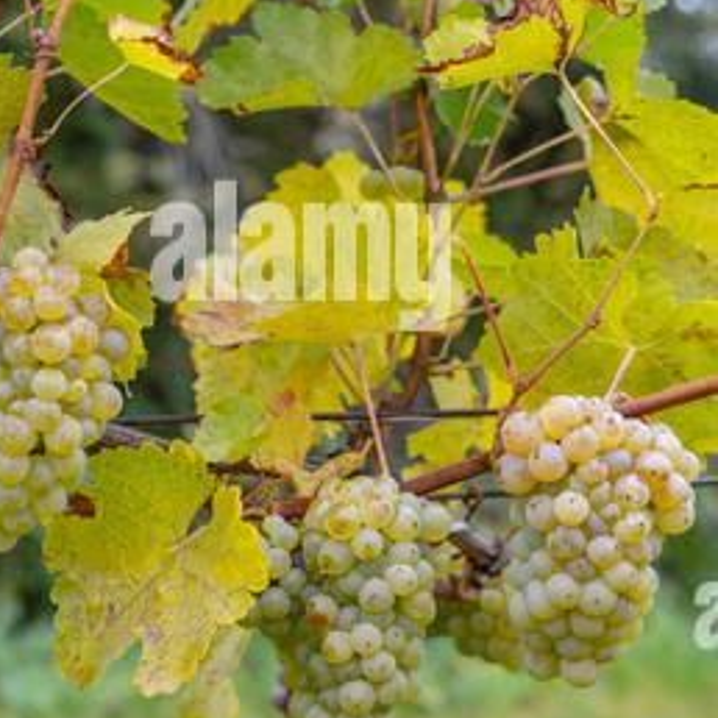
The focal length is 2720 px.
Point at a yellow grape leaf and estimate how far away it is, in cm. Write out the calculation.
Location: (151, 566)
Opposite edges: (84, 685), (196, 452)
Size in the image = √((196 − 84)² + (685 − 452)²) = 259 px
True size ≈ 10.1 cm
Depth = focal length × true size ÷ size in the image = 2720 × 10.1 ÷ 259 = 106.1 cm
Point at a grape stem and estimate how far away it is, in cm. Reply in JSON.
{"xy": [9, 171], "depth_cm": 101.6}
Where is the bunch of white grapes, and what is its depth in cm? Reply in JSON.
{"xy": [34, 399], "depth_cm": 101.6}
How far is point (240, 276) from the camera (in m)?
1.212
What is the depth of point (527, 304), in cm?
111.7
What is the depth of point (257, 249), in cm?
122.9
